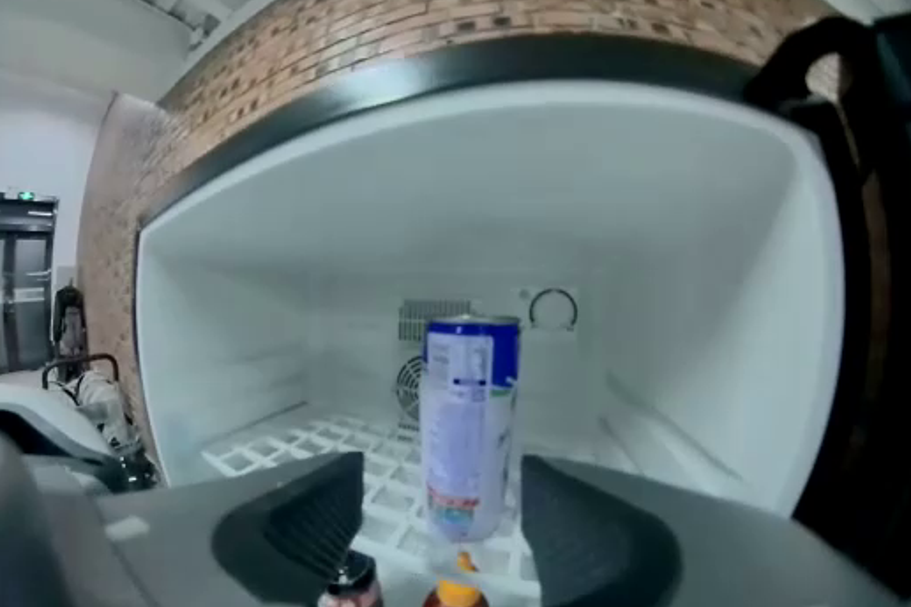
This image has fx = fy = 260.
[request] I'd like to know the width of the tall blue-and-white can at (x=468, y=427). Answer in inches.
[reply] Approx. 1.9 inches.
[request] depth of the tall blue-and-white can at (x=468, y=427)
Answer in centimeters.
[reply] Approx. 12.1 centimeters.
